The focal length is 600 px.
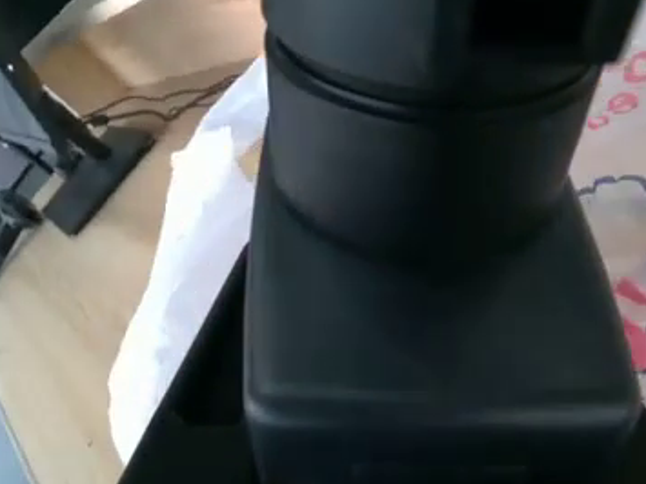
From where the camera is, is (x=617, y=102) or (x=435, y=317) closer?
(x=435, y=317)

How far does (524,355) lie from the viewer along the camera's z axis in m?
0.06

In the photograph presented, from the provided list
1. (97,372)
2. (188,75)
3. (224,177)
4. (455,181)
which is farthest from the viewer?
(188,75)

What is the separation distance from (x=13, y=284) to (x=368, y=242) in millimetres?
853

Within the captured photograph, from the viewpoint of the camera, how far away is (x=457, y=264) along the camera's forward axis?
0.236 feet

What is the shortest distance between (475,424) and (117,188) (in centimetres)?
79.2

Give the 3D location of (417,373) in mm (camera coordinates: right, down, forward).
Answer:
(10, 14, 63)

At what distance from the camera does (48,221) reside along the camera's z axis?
0.89m

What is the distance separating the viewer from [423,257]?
0.07m

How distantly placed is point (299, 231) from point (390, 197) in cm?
1.4

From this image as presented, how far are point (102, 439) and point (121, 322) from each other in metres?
0.13

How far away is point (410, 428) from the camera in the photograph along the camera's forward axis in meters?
0.06

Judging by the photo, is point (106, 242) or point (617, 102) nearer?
point (617, 102)

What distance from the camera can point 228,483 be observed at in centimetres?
7.3

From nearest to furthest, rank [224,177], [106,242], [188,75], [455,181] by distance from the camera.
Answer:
[455,181], [224,177], [106,242], [188,75]

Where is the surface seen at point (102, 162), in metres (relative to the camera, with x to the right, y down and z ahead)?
(-0.314, -0.112, 0.866)

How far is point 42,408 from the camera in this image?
54.1 centimetres

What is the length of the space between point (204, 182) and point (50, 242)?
701 mm

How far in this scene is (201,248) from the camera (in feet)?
0.65

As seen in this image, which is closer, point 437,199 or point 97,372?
point 437,199

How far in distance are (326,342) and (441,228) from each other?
0.73 inches

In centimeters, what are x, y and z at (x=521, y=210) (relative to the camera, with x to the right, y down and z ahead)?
(2.3, -0.4, 6.9)

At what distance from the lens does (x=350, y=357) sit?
6.4 cm
